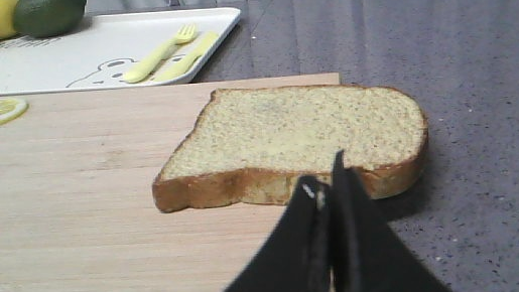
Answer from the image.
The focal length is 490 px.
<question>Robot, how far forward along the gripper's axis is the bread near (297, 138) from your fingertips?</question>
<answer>14.9 centimetres</answer>
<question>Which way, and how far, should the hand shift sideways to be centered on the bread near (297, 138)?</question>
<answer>left: 1.6 centimetres</answer>
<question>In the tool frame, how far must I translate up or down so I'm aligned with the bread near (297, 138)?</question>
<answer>down: 5.9 centimetres</answer>
